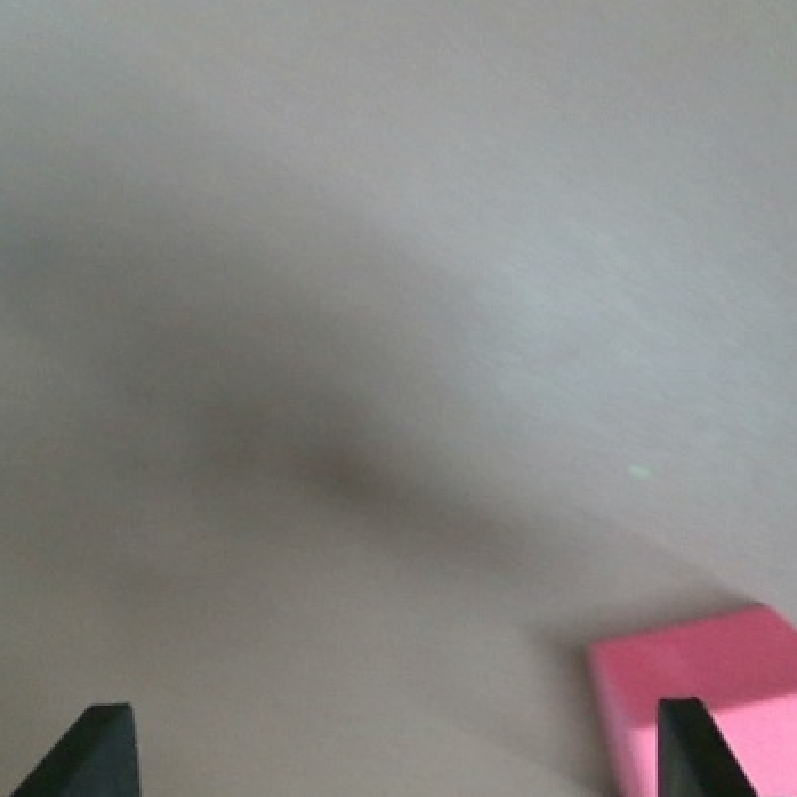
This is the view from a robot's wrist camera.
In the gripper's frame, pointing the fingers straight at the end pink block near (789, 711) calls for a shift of 9.4 centimeters to the right and 2.7 centimeters down.
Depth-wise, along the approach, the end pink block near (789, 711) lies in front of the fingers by 5.2 centimeters.
